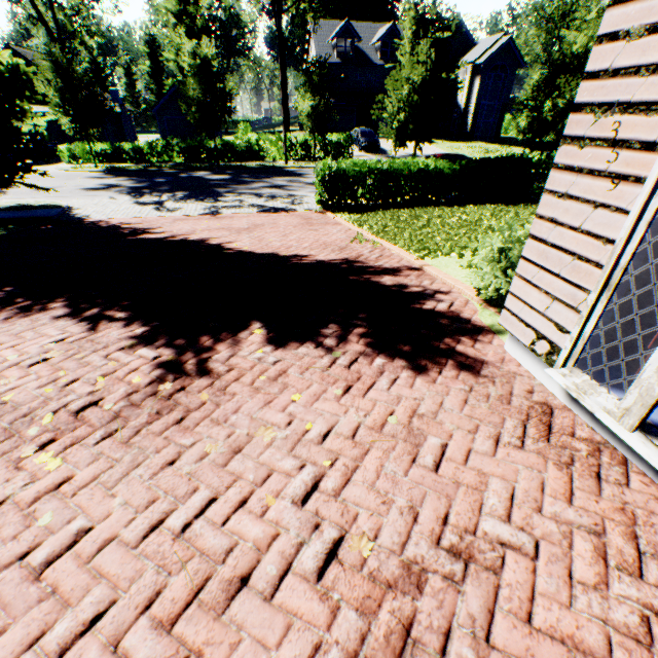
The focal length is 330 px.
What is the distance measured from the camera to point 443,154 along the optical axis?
17.0 metres

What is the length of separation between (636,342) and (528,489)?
1500 millimetres

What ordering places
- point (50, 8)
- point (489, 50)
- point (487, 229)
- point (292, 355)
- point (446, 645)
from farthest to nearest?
1. point (489, 50)
2. point (50, 8)
3. point (487, 229)
4. point (292, 355)
5. point (446, 645)

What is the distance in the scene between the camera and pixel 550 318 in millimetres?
2928

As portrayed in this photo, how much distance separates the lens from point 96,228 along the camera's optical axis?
1047cm

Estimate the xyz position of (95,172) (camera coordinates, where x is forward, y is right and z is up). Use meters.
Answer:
(21.66, -15.40, 10.32)

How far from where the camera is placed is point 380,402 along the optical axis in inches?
118

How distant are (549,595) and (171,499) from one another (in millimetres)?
2305

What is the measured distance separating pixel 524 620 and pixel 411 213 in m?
11.9

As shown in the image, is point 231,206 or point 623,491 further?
point 231,206

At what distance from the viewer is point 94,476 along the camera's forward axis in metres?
2.37

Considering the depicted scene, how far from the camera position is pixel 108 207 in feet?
44.6

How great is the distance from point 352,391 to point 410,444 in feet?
2.48

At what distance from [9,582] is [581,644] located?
2987 millimetres

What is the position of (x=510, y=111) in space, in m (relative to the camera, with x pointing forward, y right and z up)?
(70.62, 38.95, 46.68)

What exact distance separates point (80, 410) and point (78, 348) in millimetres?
1210

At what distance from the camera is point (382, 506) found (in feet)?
7.13

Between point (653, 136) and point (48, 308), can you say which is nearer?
point (653, 136)

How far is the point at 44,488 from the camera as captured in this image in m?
2.29

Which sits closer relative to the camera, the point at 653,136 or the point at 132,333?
the point at 653,136

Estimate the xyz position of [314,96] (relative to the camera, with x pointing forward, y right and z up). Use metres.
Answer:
(22.50, -1.02, 15.93)

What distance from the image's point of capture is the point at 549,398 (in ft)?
10.0

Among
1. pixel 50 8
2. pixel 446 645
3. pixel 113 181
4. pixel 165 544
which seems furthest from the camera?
pixel 50 8
